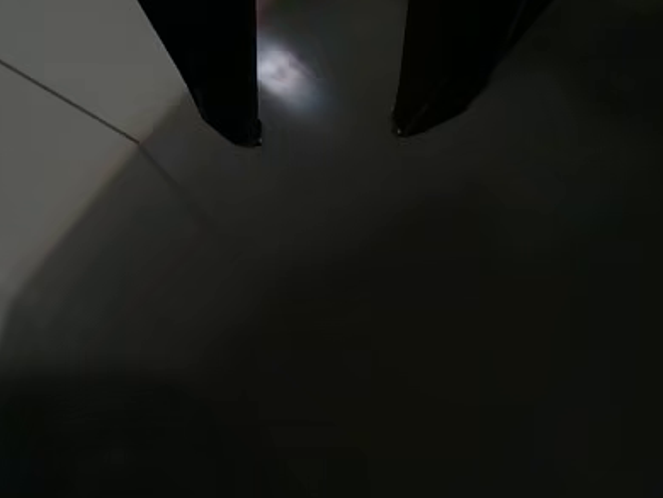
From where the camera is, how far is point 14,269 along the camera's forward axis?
2.679 ft

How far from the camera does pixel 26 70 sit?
28.03 inches

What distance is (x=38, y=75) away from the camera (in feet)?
2.356

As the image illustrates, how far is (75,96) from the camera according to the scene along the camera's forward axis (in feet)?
2.424

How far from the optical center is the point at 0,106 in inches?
28.59

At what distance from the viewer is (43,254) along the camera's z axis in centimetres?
82.2

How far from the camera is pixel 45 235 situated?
81.0 centimetres
